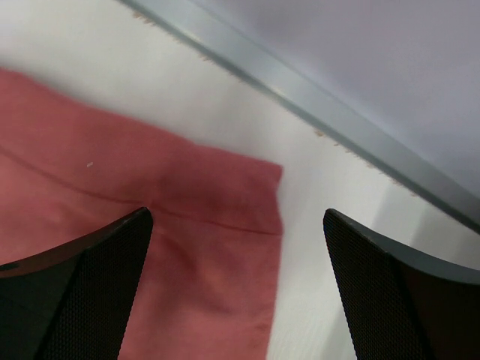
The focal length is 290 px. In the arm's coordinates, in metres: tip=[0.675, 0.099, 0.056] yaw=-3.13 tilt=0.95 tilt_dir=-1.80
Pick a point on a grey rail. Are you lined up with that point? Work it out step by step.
Grey rail: at (315, 112)
Where the gripper would land if lowered straight down: (221, 211)
Error right in the image ~ 0.072 m
Error up in the image ~ 0.070 m
Image right, in the arm's axes = (cos(yaw), sin(yaw)) = (cos(-3.13), sin(-3.13)) = (-1.000, -0.012)
Image up, in the arm's axes = (-sin(yaw), cos(yaw)) = (0.012, -1.000)
Move = error right * image right + error up * image up = 0.072 * (-1.000, -0.012) + 0.070 * (0.012, -1.000) = (-0.071, -0.071) m
Goal = tip + move = (0.675, 0.099) + (-0.071, -0.071) = (0.604, 0.028) m
Length of the move = sqrt((-0.071)**2 + (-0.071)**2) = 0.100 m
Lined up (within 0.02 m)? 0.100 >= 0.02, so no
